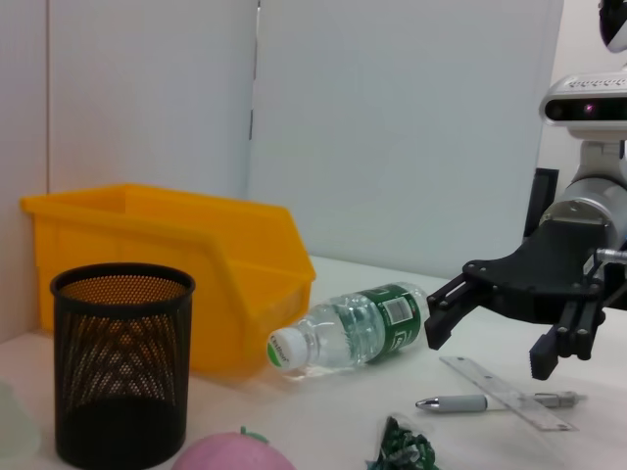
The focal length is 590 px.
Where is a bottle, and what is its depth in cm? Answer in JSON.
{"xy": [353, 328], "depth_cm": 48.5}
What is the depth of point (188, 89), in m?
0.712
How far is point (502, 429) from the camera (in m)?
0.432
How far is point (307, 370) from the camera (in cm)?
49.7
